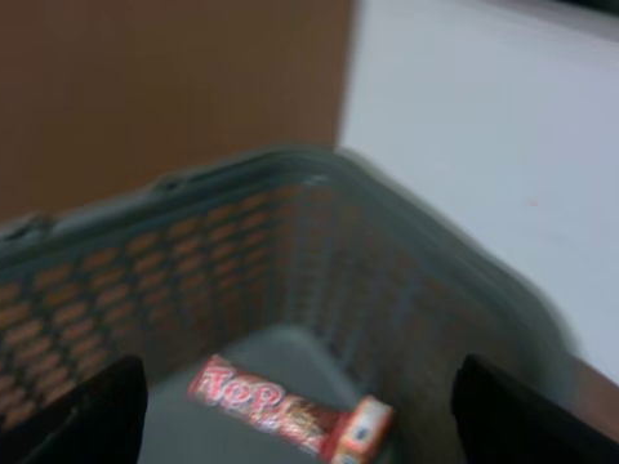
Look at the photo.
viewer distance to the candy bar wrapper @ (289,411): 45 cm.
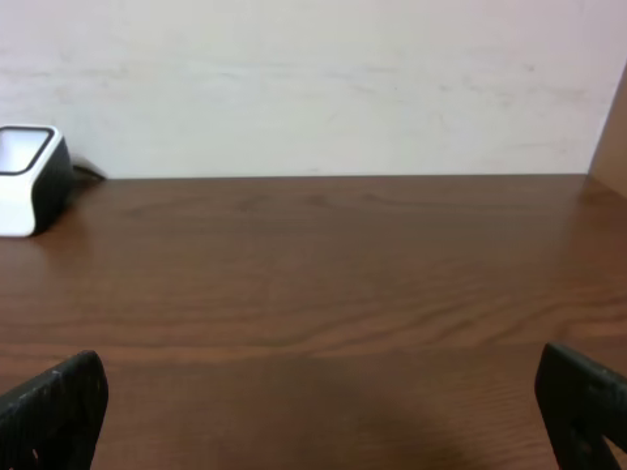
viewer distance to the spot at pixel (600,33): 59 cm.
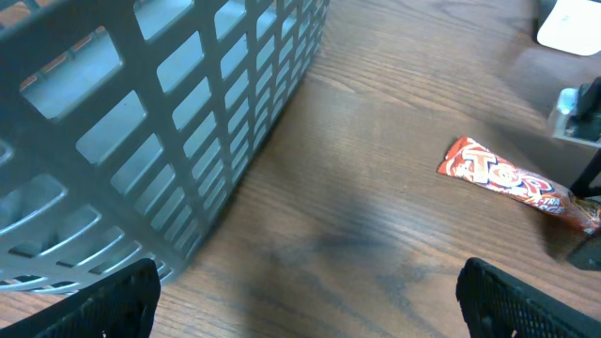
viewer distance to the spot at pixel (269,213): 29 cm.
